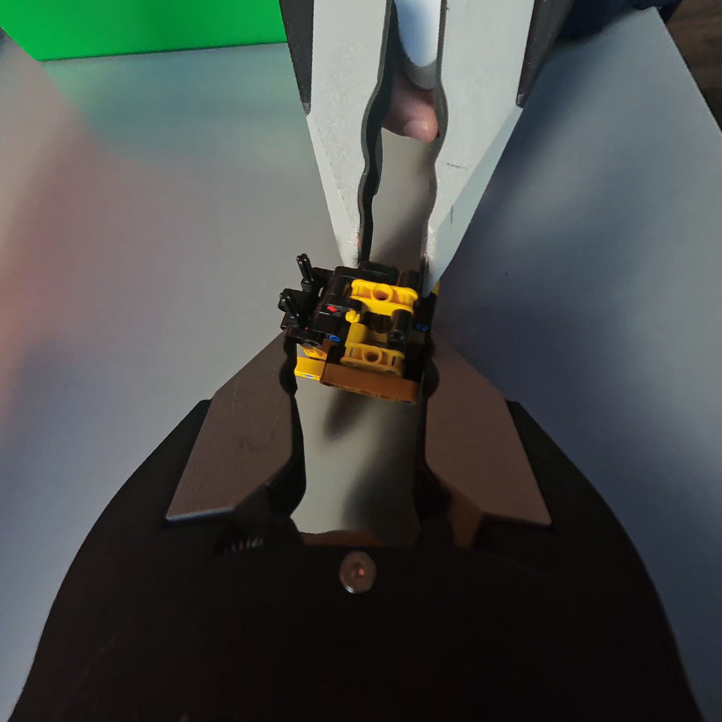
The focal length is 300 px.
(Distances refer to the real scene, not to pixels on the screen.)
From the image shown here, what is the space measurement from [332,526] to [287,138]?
24.3cm

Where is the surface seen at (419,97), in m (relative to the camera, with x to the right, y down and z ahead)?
(0.026, -0.118, 0.136)

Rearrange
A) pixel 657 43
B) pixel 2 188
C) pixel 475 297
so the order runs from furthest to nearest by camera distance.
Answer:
pixel 2 188 → pixel 657 43 → pixel 475 297

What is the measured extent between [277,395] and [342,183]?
79 mm

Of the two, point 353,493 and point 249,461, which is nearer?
point 249,461

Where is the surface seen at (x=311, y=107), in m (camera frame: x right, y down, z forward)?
(-0.018, -0.089, 0.106)

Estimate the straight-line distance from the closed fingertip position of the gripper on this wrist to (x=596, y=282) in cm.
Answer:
12.6

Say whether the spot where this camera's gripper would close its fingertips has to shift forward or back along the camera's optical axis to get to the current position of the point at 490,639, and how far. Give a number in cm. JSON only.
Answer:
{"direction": "back", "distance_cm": 10.9}

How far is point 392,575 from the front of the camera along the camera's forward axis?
0.162 feet

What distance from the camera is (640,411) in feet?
0.46

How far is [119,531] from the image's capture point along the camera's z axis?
59mm

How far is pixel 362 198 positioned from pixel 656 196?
176 millimetres

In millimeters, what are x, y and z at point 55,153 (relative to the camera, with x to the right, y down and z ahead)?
(-229, -155, 227)

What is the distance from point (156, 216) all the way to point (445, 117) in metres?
0.19

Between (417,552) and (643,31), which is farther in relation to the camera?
(643,31)

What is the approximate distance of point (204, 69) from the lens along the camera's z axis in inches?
9.36

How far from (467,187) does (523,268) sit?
81 mm

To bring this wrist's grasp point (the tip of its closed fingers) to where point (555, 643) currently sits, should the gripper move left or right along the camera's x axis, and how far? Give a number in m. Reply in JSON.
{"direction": "right", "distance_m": 0.028}

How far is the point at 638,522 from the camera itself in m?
0.13

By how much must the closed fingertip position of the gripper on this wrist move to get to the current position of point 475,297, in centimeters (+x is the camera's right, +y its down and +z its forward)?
(6.2, -1.9, 1.1)

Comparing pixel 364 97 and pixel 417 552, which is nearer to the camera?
pixel 417 552

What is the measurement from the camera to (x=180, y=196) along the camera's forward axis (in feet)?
0.67

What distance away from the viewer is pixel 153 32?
0.23 metres

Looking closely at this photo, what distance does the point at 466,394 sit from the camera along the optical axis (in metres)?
0.09

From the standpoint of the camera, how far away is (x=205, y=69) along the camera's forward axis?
0.779ft

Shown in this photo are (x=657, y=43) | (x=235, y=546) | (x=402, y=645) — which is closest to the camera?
(x=402, y=645)

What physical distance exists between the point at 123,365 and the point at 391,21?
19.7 cm
